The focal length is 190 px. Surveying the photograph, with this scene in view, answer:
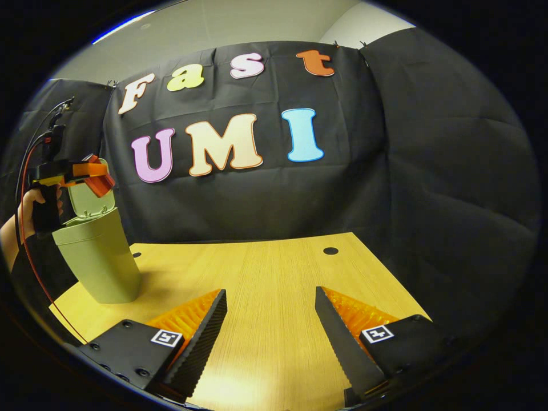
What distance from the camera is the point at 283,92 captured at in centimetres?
77.0

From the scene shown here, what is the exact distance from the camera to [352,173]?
32.09 inches

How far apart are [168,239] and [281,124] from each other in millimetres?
887

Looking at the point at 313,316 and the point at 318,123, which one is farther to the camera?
the point at 318,123

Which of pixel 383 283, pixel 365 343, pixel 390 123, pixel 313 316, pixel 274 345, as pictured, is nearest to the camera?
pixel 365 343

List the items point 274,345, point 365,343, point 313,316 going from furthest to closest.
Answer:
point 313,316
point 274,345
point 365,343

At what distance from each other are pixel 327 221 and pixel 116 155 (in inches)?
51.42

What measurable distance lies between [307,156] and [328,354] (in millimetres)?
803

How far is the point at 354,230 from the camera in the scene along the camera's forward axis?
2.873 ft

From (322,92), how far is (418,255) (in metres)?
0.988

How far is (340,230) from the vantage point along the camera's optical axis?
87.7cm

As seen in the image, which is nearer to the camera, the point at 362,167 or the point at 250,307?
the point at 250,307

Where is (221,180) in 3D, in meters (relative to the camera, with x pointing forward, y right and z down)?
(0.846, -0.240, -0.135)

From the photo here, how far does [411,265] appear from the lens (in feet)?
2.286

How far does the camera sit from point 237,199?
858 millimetres

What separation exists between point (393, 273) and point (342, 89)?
1132mm

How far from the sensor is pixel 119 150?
2.664ft

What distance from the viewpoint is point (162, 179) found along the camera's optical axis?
0.847m

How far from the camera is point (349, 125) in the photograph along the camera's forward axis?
2.528 ft

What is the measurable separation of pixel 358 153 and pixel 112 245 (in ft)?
3.349

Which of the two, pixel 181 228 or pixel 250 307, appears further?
pixel 181 228

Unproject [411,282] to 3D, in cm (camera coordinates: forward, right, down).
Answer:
(67.8, 70.6, 40.7)

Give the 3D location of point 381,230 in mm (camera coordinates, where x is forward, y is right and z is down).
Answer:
(872, 571, 133)
